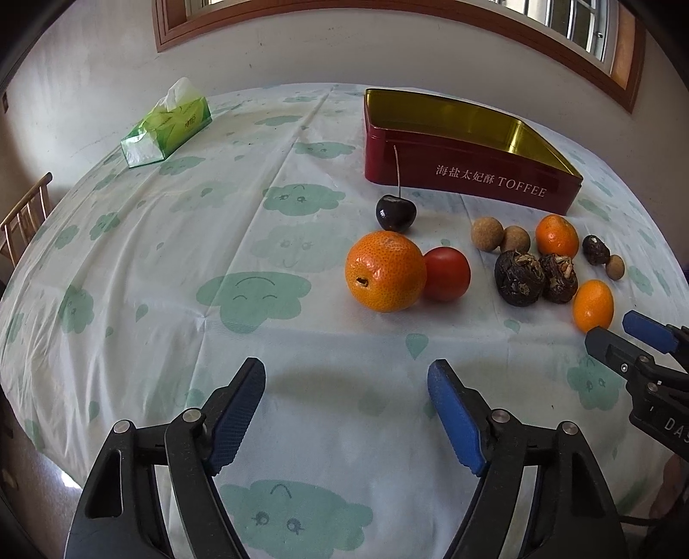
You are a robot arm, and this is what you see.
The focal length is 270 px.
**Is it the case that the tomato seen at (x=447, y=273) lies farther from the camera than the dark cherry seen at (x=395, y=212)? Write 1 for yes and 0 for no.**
0

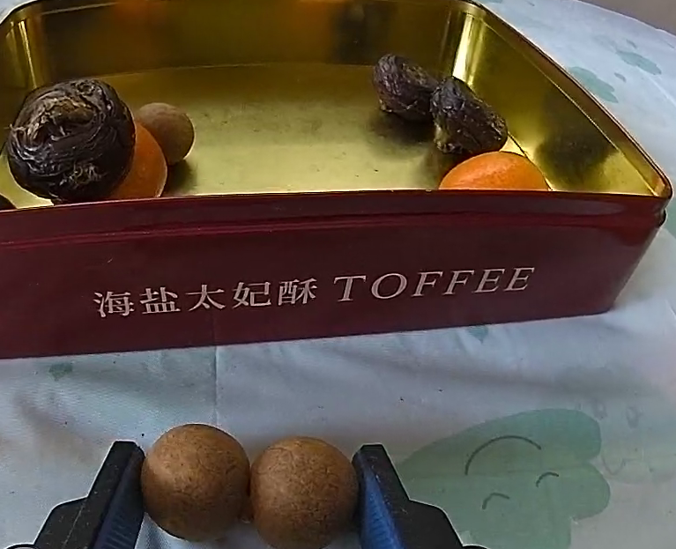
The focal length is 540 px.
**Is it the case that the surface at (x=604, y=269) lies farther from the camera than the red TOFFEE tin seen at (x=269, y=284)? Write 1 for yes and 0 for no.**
1

